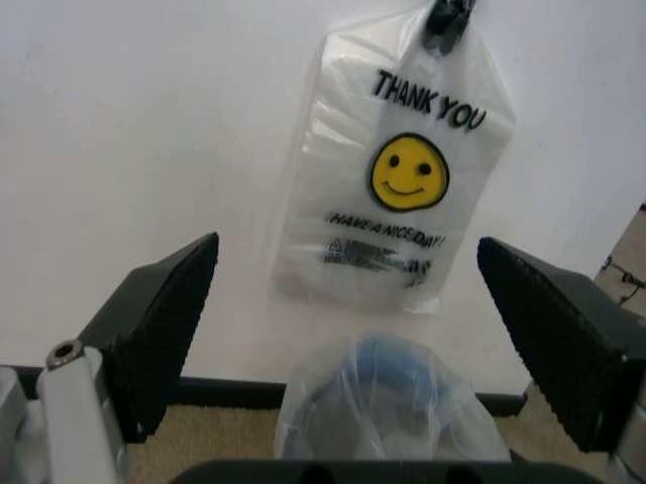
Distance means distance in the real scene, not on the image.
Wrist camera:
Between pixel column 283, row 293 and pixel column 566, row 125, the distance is 500mm.
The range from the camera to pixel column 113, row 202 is 436mm.
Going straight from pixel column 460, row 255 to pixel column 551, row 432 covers 541mm.
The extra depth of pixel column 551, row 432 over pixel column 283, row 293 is 288mm.
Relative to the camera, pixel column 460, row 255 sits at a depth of 585mm.
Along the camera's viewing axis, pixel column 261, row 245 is 502mm out.
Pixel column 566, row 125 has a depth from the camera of 521mm.
